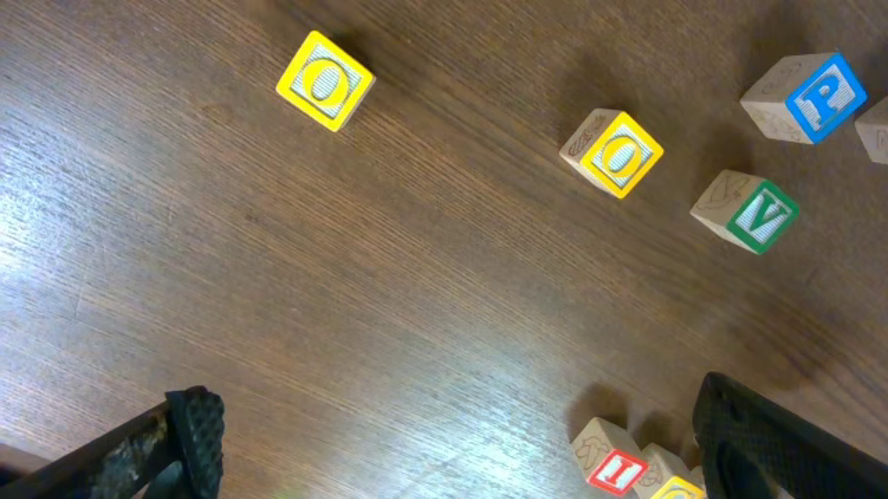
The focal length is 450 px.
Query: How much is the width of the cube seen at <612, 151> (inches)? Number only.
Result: 1.6
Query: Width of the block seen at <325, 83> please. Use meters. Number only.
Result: 0.032
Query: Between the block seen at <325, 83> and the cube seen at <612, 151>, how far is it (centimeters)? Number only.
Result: 13.4
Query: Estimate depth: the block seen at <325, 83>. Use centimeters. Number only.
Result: 19.1
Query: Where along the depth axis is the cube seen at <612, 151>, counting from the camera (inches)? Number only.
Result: 8.3
